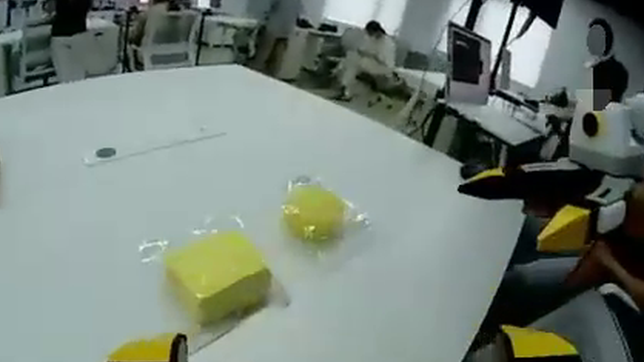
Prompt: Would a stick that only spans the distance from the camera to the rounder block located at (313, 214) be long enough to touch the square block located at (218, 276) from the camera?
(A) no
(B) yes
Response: (B)

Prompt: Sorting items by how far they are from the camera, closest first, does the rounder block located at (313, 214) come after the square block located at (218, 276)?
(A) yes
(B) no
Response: (A)

